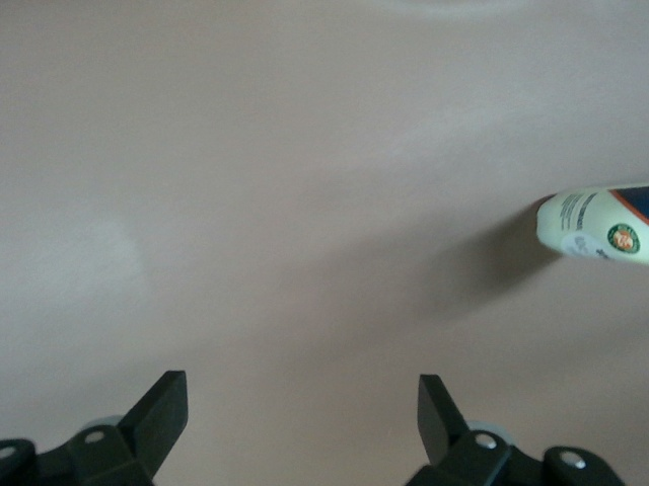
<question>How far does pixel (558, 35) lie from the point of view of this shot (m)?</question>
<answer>Roughly 0.444 meters.</answer>
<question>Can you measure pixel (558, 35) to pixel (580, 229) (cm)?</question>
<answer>Roughly 23.3 centimeters.</answer>
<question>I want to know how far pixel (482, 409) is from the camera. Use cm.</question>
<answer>Roughly 45.7 centimeters.</answer>
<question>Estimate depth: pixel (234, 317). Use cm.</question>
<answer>Roughly 40.7 centimeters.</answer>
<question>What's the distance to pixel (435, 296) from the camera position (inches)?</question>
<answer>Roughly 17.3 inches.</answer>
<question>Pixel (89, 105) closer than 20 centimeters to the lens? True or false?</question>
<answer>False.</answer>
